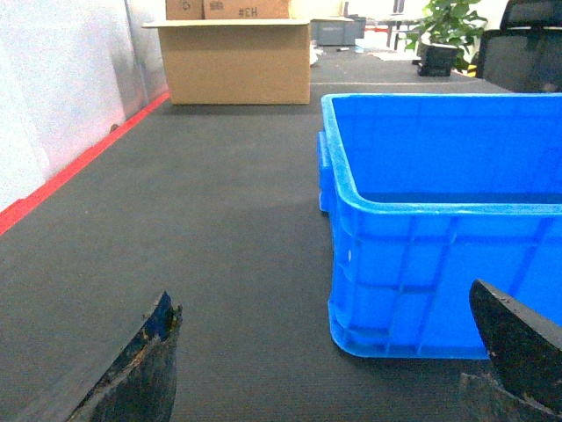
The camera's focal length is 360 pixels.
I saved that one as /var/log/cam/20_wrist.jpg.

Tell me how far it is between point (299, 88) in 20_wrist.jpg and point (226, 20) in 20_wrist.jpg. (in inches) 11.6 in
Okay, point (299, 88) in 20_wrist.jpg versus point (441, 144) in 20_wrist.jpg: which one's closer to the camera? point (441, 144) in 20_wrist.jpg
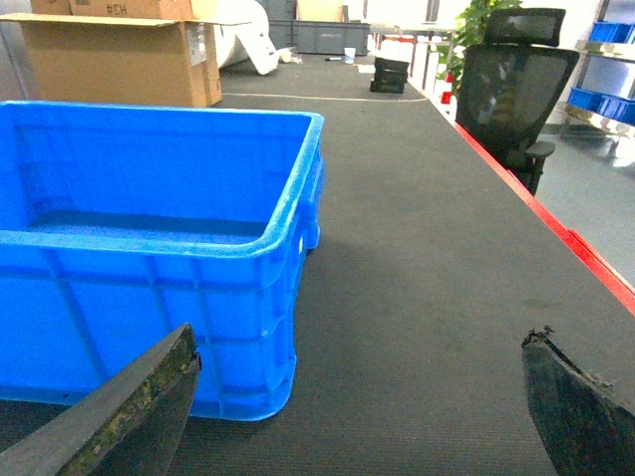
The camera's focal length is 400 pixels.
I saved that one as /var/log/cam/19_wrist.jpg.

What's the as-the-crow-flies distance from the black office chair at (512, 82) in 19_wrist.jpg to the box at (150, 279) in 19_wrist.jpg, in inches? 85.7 in
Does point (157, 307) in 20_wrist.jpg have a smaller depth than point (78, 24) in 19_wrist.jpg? yes
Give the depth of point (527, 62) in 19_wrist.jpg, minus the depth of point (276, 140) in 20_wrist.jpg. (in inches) 40.4 in
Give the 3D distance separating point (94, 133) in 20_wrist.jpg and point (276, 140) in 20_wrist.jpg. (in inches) 19.0 in
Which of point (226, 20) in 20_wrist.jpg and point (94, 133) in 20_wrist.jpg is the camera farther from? point (226, 20) in 20_wrist.jpg
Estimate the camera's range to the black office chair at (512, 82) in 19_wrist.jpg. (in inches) 77.3 in
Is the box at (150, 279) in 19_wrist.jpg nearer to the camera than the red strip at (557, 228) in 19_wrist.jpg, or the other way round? the box
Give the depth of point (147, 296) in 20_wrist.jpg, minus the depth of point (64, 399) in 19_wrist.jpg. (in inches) 3.6 in
